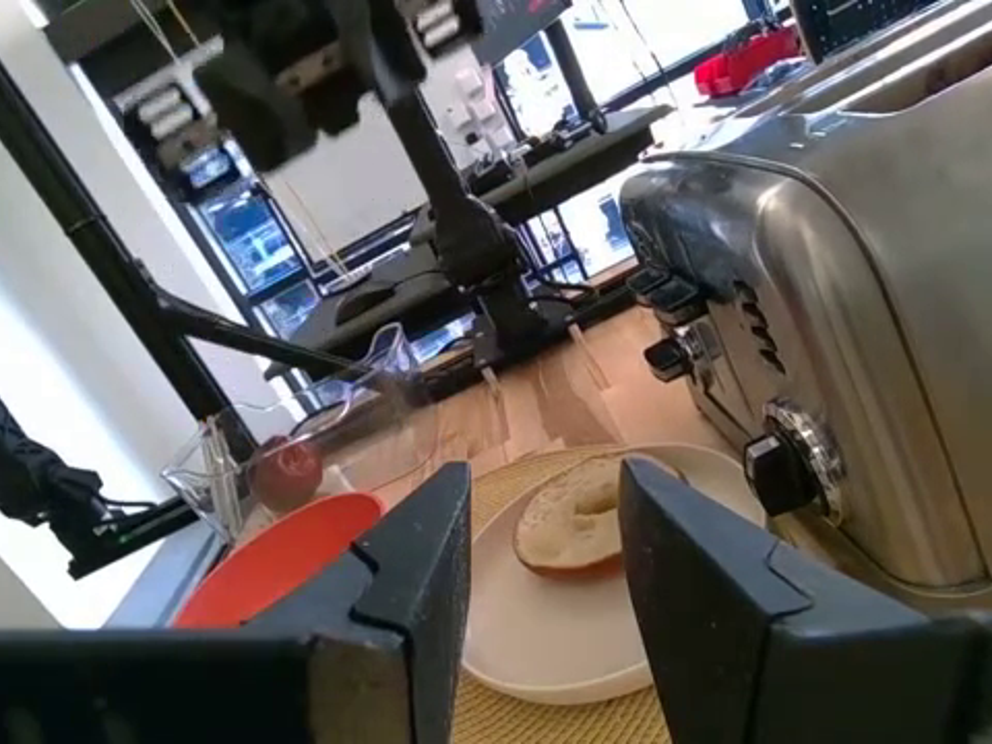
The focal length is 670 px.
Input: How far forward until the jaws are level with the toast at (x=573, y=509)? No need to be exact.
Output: about 26 centimeters
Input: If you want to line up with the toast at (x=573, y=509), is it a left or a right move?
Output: right
